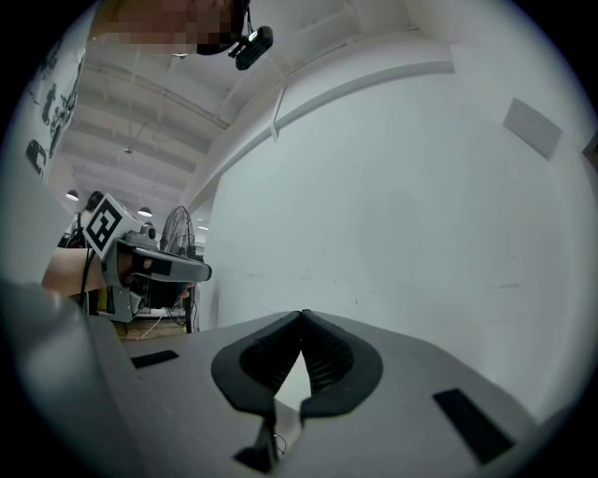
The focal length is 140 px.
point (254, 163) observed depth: 1.08 m.
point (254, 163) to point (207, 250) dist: 1.00 m.
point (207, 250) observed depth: 1.34 m.
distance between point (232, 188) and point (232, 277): 0.86 m.
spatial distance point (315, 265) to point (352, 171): 0.41 m.
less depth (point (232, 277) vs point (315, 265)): Point (315, 265).
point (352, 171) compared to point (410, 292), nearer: Point (410, 292).
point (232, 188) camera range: 1.26 m.
